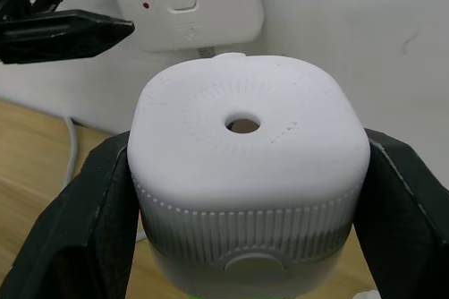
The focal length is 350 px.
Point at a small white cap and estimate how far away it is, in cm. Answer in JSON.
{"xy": [249, 211], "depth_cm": 6.6}
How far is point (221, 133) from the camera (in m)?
0.076
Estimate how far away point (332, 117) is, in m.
0.079
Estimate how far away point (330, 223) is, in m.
0.072
